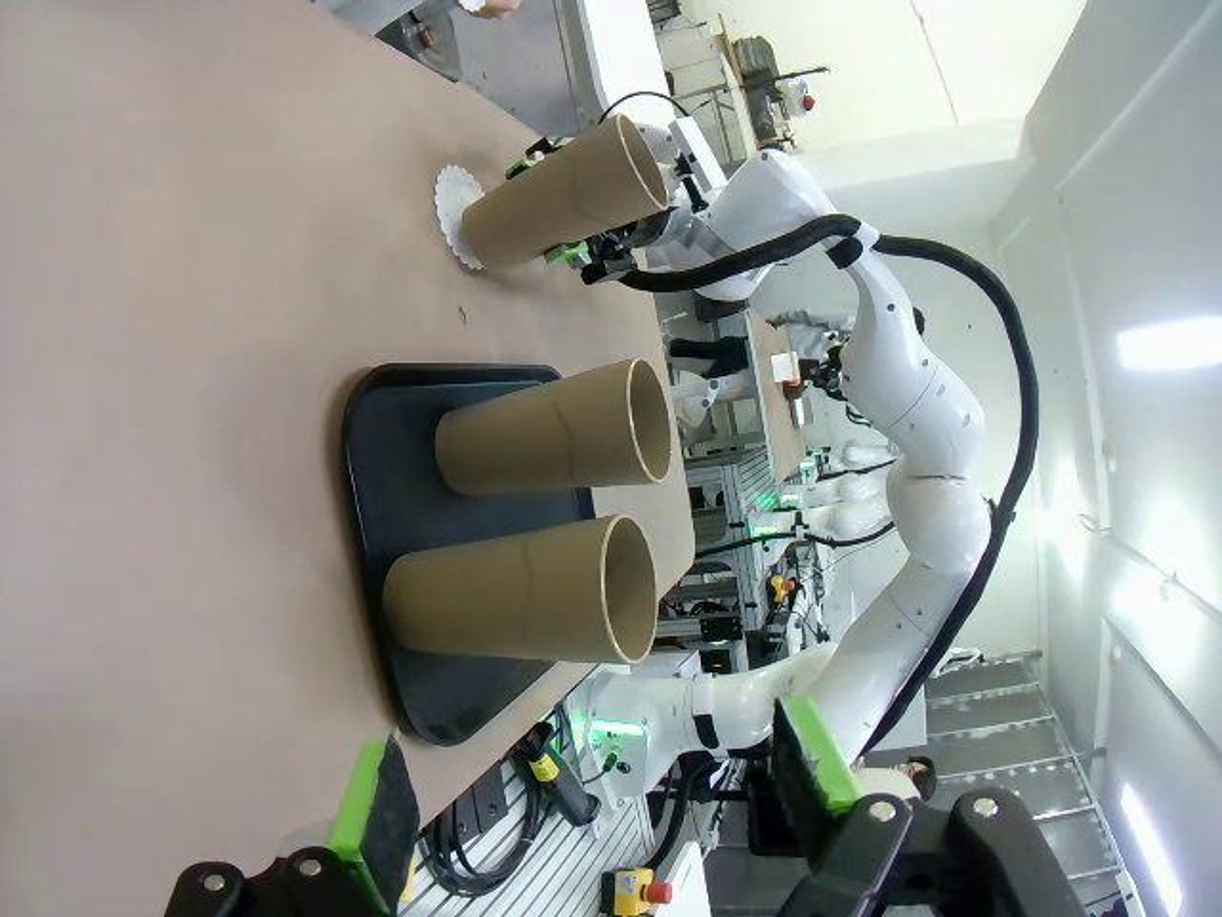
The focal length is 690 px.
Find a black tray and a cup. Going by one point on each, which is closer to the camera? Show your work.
Black tray: at (405, 511), depth ≈ 45.8 cm
Cup: at (562, 593), depth ≈ 36.3 cm
Compare the depths: 36.3 < 45.8
Closer: cup
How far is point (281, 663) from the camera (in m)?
0.344
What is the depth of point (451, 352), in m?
0.538
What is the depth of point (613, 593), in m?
0.427
